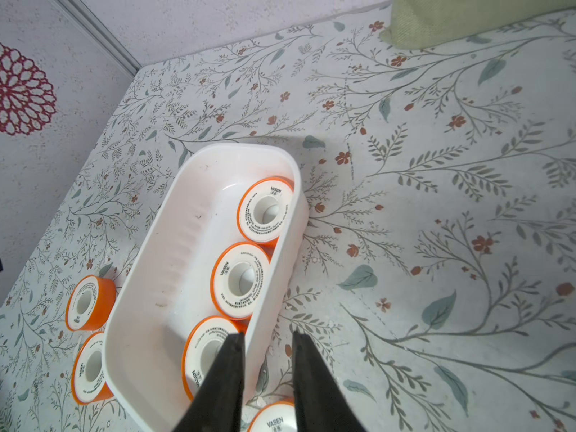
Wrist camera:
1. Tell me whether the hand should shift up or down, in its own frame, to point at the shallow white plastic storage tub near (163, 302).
Down
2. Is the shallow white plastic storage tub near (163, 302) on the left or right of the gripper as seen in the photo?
Left
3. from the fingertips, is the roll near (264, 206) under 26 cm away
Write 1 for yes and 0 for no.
1
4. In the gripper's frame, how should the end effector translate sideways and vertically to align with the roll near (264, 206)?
Left 0.5 cm, then down 3.0 cm
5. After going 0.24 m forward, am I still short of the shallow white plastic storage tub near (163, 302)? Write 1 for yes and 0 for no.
0
